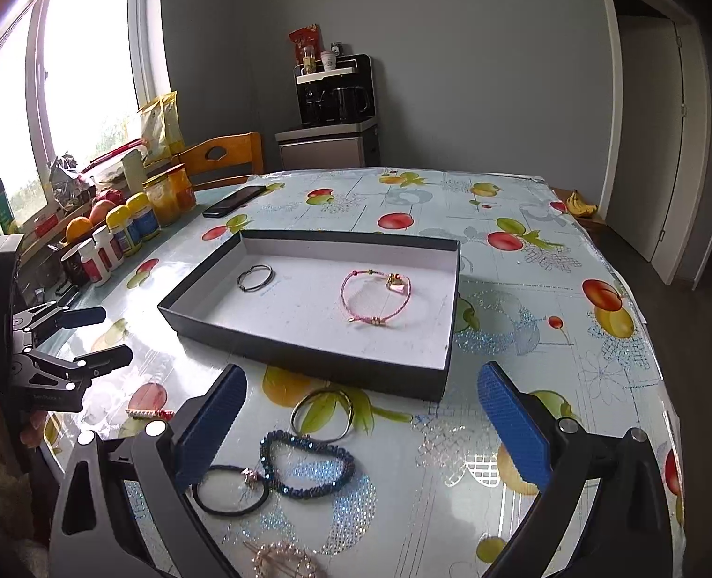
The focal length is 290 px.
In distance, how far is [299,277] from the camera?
13.22 inches

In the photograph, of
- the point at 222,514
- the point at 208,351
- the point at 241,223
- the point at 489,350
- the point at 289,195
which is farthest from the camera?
the point at 289,195

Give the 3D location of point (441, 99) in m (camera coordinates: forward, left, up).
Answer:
(1.131, -0.413, 0.914)

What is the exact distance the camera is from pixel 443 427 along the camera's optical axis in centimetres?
17.8

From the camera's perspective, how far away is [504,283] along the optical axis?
28.8 centimetres

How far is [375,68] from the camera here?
1.112 m

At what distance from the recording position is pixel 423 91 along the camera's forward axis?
113.0 centimetres

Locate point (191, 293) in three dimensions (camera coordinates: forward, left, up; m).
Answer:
(0.309, 0.199, -0.006)

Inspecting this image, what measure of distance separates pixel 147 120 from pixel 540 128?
69.63 inches

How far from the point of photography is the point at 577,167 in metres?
1.078

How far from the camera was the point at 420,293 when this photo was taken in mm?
290

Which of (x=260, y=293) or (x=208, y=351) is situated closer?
(x=208, y=351)

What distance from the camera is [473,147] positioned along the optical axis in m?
1.231

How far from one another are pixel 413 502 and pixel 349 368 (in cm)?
10.4

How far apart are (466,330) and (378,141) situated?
1.347 m

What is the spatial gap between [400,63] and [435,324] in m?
1.390

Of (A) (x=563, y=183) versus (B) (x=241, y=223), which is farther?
(A) (x=563, y=183)
